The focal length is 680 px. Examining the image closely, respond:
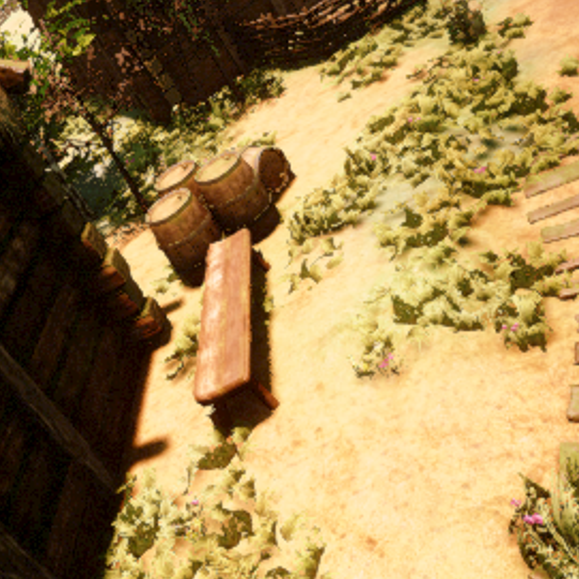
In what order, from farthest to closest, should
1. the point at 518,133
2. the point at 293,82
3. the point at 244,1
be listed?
the point at 244,1 → the point at 293,82 → the point at 518,133

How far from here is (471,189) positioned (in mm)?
7174

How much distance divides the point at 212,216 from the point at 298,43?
514cm

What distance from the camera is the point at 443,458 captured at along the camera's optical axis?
5.21 metres

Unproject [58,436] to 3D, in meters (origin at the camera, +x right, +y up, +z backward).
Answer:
(-1.93, -1.16, -5.91)

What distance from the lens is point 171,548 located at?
577cm

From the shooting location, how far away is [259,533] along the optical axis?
210 inches

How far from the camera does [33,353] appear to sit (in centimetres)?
607

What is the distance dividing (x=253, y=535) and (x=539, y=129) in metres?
4.91

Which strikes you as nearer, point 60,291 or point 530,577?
point 530,577

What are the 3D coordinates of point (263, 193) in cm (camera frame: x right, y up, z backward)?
(-32, 121, -835)

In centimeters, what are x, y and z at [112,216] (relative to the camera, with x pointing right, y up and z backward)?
(-320, 134, -1206)

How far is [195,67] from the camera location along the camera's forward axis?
1373 centimetres

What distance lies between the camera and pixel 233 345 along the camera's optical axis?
20.5 ft

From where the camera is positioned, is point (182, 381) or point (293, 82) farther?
point (293, 82)

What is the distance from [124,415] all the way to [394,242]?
125 inches

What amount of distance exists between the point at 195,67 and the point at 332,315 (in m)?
8.95

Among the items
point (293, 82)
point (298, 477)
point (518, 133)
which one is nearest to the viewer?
point (298, 477)

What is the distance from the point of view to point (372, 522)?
202 inches

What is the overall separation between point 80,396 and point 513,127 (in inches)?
213

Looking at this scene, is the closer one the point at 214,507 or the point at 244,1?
the point at 214,507

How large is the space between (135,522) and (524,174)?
481cm

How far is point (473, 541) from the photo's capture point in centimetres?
478
